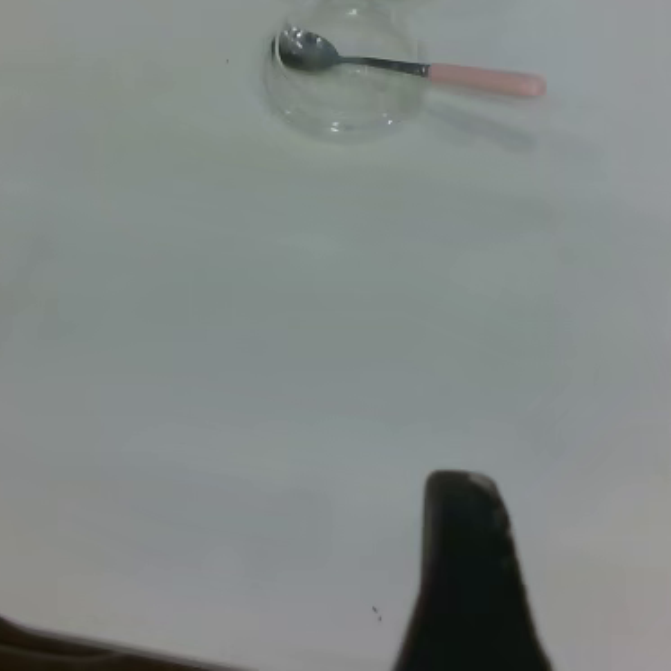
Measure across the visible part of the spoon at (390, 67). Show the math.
Physical size ≈ 14.3 cm
Edge pixels: (278, 45), (537, 96)
Size in pixels = √((537 − 278)² + (96 − 45)²) = 264 px
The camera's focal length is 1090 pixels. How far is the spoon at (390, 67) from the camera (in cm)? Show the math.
Depth = focal length × physical size / size in pixels = 1090 × 14.3 / 264 = 59.0 cm
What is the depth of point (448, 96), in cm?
58.8
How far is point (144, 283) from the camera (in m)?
0.54
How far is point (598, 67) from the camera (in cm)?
59.3
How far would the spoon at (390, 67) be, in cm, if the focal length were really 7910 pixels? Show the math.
Depth = focal length × physical size / size in pixels = 7910 × 14.3 / 264 = 428.5 cm
